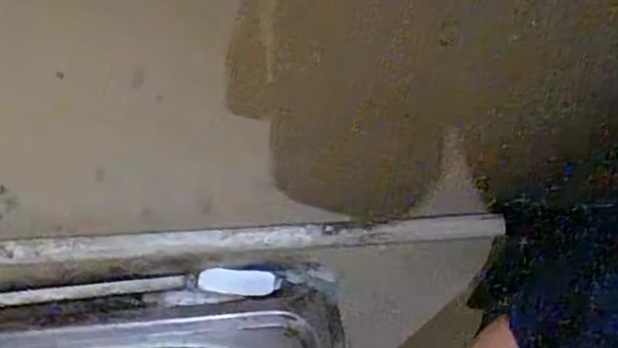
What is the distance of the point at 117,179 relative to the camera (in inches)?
22.42

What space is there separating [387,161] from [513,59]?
14.4 centimetres

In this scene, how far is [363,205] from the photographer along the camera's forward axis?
0.632 m

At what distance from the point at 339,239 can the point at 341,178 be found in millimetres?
61

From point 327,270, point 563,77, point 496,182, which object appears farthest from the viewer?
point 327,270

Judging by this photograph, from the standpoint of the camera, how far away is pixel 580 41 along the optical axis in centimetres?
50.6

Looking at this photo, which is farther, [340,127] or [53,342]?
[53,342]

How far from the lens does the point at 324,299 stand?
672 millimetres

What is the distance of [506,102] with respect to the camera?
0.551m

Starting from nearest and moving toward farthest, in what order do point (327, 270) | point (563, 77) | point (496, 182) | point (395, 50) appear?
1. point (395, 50)
2. point (563, 77)
3. point (496, 182)
4. point (327, 270)

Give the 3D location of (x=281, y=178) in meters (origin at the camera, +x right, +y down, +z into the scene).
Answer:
(-0.025, 0.004, 0.594)

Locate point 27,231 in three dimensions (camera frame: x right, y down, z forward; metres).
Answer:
(-0.255, 0.052, 0.594)

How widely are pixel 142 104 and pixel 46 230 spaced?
0.178m

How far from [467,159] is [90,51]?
338 millimetres

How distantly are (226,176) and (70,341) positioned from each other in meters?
0.224

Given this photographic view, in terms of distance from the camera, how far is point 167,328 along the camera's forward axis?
640mm

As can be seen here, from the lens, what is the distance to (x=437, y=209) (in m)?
0.647

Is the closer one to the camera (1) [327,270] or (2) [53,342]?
(2) [53,342]

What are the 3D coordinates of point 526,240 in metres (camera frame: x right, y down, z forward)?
(0.200, 0.061, 0.600)

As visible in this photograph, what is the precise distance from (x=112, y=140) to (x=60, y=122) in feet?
0.137

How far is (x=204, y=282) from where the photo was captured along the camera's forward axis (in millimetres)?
663

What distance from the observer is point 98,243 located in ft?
1.788
